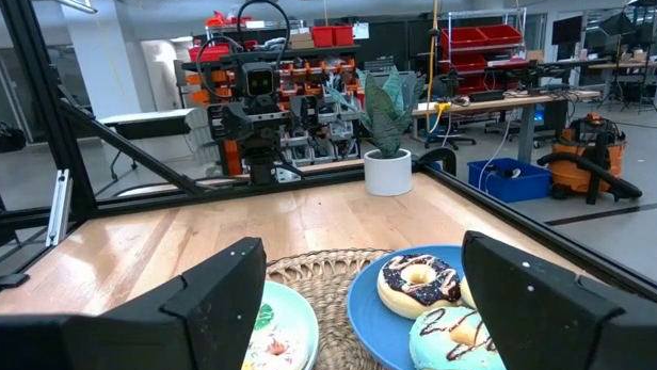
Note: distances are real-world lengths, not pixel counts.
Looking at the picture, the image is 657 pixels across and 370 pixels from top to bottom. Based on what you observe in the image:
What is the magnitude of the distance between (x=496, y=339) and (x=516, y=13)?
5.132 metres

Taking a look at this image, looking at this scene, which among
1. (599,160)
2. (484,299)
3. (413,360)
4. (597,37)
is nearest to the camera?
(484,299)

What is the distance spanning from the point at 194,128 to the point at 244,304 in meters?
2.794

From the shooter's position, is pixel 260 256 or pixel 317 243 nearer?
pixel 260 256

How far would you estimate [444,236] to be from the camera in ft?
1.610

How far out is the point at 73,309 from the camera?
402mm

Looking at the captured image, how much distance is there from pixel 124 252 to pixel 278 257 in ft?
0.841

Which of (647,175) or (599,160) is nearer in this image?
(599,160)

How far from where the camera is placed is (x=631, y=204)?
2381mm

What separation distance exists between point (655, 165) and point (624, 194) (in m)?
1.055

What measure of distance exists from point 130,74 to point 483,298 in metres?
5.175

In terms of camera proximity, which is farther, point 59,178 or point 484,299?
point 59,178

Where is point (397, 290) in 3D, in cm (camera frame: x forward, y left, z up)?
(32.5, -6.5, -10.0)

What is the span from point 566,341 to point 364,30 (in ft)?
13.702

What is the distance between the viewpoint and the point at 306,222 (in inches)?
23.06

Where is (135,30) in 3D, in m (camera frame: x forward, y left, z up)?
(4.324, 2.411, 1.936)

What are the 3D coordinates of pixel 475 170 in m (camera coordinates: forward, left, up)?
(2.702, -1.156, 0.117)

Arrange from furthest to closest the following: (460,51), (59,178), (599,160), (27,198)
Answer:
(460,51), (27,198), (599,160), (59,178)

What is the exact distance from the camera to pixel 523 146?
2920mm

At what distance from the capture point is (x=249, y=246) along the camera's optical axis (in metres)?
0.093

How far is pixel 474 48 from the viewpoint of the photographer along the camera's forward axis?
3.434 metres

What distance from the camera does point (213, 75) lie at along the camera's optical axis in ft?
8.276

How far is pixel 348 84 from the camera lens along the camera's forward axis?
7.182 feet
